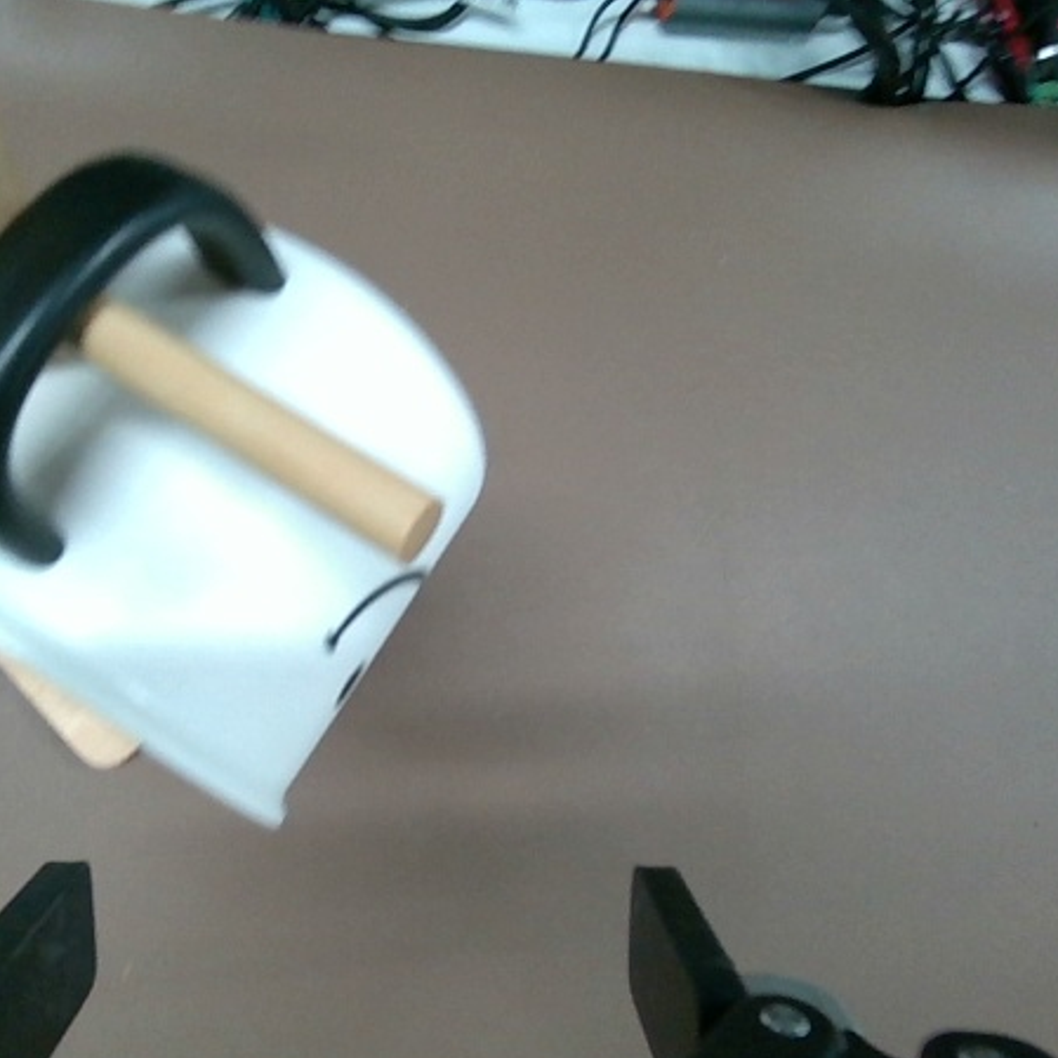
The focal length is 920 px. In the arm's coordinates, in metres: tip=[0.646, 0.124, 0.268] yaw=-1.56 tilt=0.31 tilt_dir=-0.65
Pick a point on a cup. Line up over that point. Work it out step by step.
Cup: at (227, 564)
Spot straight below the gripper: (291, 791)
Error right in the image ~ -0.024 m
Error up in the image ~ 0.060 m
Image right, in the arm's axes = (cos(yaw), sin(yaw)) = (cos(-1.56), sin(-1.56)) = (0.011, -1.000)
Image up, in the arm's axes = (-sin(yaw), cos(yaw)) = (1.000, 0.011)
Move = error right * image right + error up * image up = -0.024 * (0.011, -1.000) + 0.060 * (1.000, 0.011) = (0.060, 0.025) m
Goal = tip + move = (0.646, 0.124) + (0.060, 0.025) = (0.706, 0.149) m
Length of the move = sqrt(0.060**2 + 0.025**2) = 0.065 m
Already lined up (within 0.02 m)? 0.065 >= 0.02, so no
